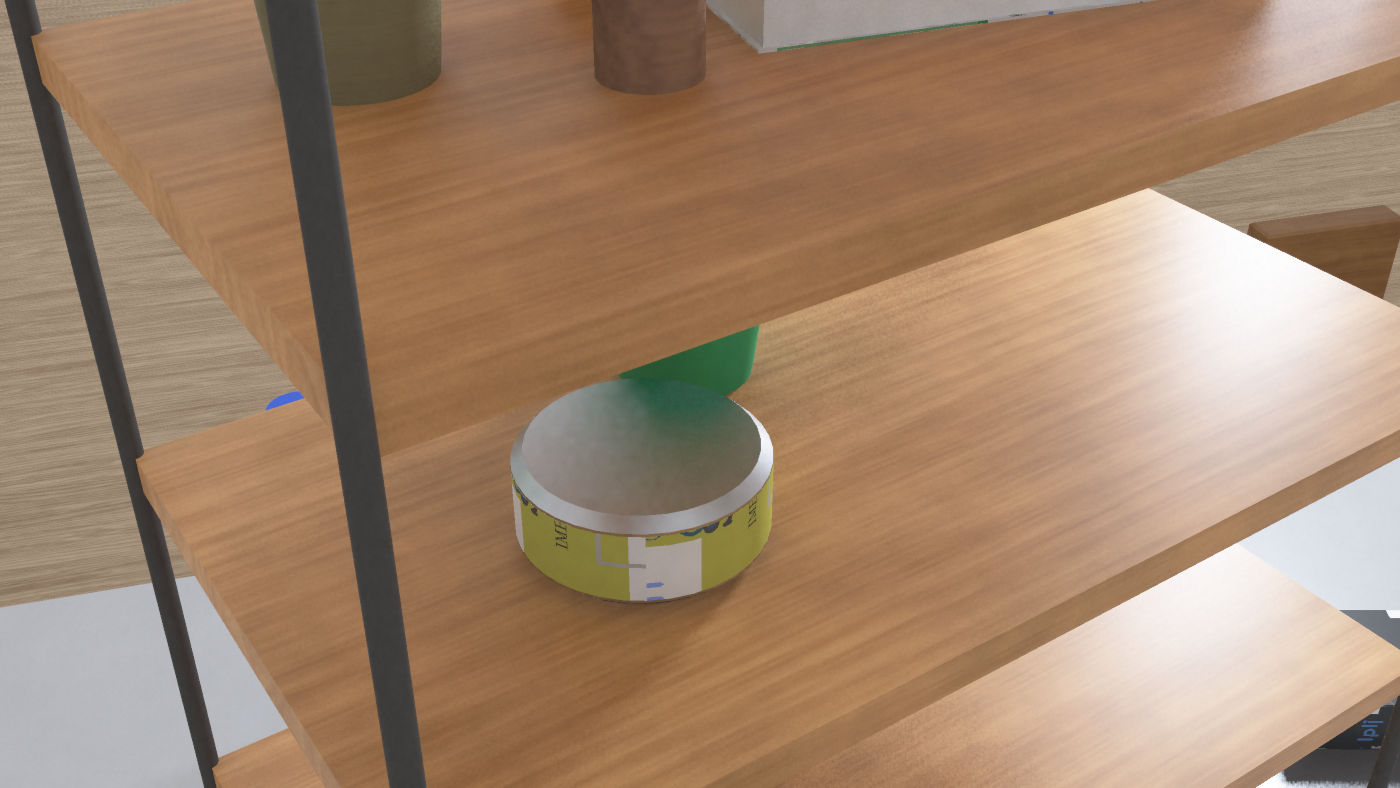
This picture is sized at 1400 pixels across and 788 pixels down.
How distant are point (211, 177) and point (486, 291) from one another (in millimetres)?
94

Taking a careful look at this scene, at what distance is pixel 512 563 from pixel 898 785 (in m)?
0.216

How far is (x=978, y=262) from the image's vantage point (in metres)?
0.670

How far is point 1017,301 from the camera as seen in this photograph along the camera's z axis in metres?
0.642

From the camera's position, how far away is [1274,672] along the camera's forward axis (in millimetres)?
680

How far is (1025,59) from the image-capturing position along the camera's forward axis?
44.6 cm

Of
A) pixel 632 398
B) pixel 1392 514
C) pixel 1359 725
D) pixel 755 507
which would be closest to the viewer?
pixel 755 507

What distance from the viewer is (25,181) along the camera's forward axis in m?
3.262

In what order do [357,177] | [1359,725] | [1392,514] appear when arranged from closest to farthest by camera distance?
[357,177], [1359,725], [1392,514]

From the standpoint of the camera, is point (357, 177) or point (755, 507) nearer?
point (357, 177)

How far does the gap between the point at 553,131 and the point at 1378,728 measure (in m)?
0.675

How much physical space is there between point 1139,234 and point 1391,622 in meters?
0.370

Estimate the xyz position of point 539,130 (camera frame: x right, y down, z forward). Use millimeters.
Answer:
(-42, -69, 403)

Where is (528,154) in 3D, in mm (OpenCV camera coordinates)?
(-44, -61, 390)

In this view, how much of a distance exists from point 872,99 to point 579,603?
0.180m

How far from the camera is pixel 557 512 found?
1.538ft

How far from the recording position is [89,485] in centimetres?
235.9

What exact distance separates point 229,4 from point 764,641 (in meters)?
0.261

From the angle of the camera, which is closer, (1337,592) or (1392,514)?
(1337,592)

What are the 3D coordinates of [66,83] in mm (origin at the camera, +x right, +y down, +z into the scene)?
(-180, -88, 438)

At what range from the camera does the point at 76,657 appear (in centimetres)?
93.8

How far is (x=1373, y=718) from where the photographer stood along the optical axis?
33.86 inches

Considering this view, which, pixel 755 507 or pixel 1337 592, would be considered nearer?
pixel 755 507
